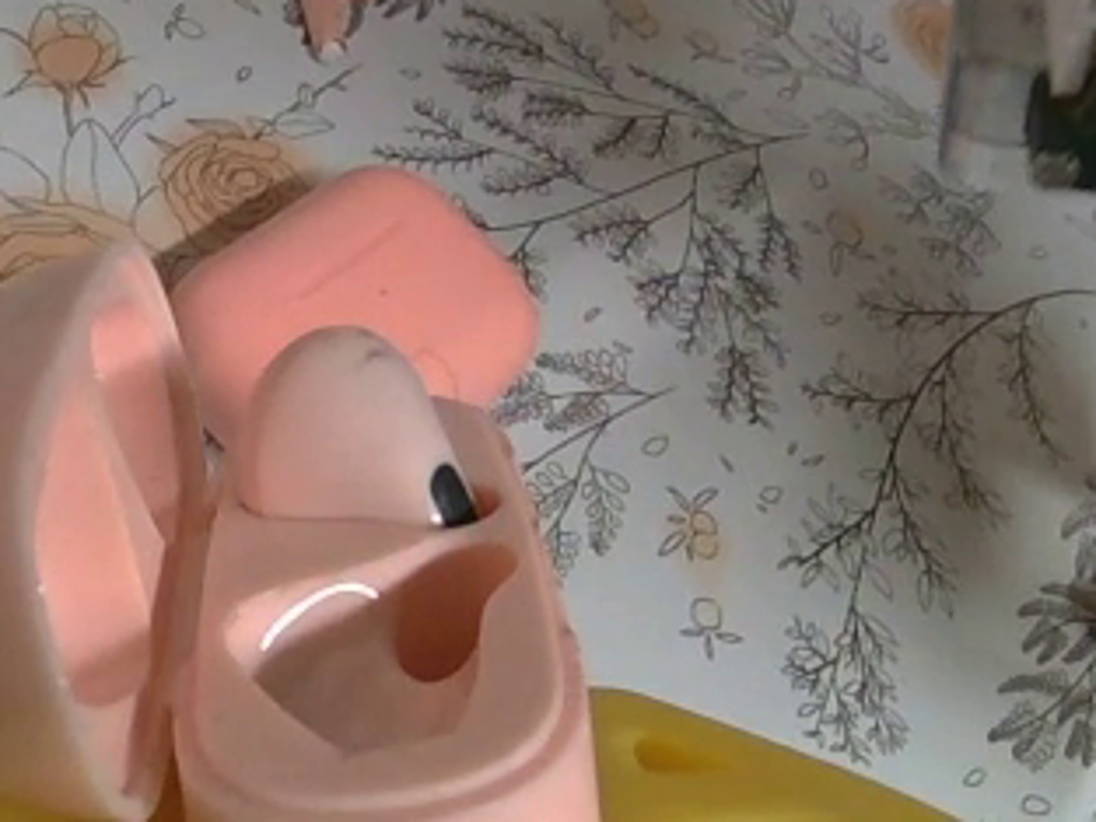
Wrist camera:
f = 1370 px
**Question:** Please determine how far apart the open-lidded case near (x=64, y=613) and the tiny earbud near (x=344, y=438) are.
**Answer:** 0.026 m

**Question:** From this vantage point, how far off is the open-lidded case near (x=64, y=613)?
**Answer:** 0.059 m

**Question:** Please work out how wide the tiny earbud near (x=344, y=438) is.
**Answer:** 0.012 m

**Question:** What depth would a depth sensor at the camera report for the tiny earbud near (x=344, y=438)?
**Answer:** 0.082 m

